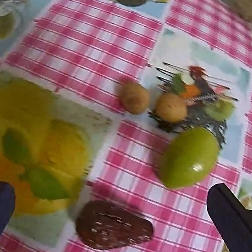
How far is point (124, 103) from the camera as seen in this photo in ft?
0.62

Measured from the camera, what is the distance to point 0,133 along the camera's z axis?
0.551ft

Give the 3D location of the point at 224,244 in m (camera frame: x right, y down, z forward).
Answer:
(0.089, 0.105, 0.173)

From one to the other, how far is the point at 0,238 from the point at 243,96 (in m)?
0.27

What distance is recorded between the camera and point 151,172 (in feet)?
0.60

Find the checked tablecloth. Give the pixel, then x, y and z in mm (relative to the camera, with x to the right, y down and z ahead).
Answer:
(75, 31), at (-50, -96, 218)

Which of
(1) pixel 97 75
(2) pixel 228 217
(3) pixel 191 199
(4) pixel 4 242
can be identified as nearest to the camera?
(2) pixel 228 217

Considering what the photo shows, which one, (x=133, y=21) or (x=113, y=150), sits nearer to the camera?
(x=113, y=150)

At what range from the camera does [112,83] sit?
206 mm

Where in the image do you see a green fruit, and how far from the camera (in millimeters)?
(190, 158), 161 millimeters

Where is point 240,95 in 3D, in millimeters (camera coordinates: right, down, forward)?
(126, -32, 232)

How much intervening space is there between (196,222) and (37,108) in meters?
0.16

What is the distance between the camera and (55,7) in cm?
22.5

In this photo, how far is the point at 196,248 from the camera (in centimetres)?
16.8

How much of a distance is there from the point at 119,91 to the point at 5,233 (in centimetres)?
15.2

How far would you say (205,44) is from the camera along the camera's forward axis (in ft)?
0.80

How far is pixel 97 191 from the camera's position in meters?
0.17

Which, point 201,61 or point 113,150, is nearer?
point 113,150

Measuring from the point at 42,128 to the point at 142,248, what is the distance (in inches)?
4.84

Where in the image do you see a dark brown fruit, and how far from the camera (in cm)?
[113, 225], 13.8 cm
